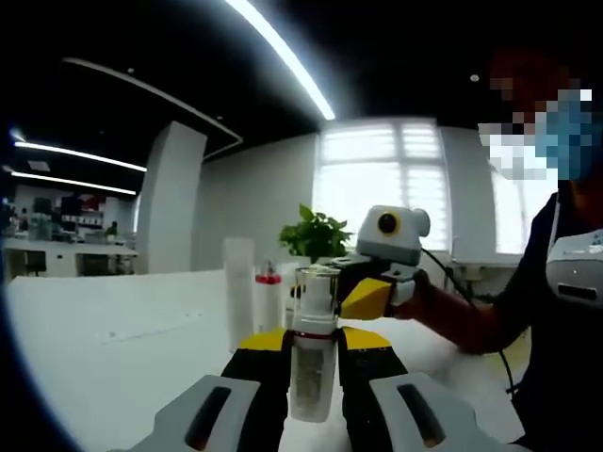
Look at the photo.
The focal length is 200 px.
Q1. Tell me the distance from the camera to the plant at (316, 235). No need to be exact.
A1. ~3 ft.

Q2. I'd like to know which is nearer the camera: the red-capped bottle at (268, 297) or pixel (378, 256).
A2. Pixel (378, 256).

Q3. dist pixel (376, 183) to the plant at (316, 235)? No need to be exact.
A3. ~6 ft.

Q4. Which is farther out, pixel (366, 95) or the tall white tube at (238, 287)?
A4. Pixel (366, 95).

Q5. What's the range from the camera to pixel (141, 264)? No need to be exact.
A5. ~6 ft.

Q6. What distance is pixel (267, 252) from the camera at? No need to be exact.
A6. ~9 ft.

